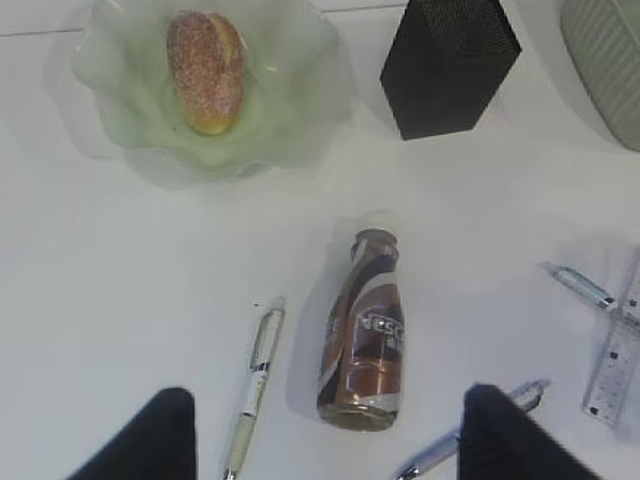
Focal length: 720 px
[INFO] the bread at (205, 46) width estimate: 5.7 cm
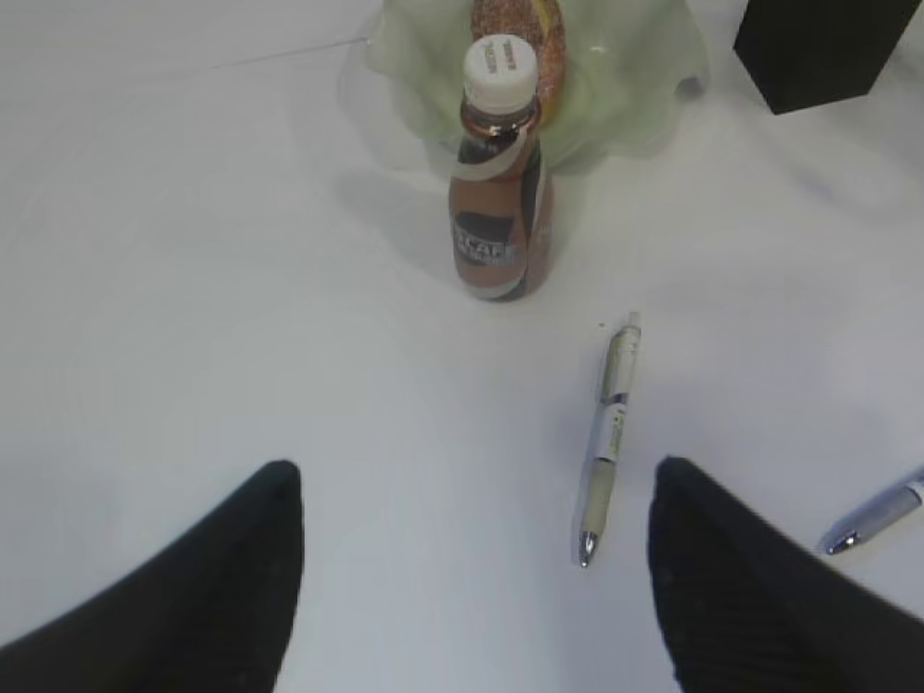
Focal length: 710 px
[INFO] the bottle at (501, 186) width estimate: 4.4 cm
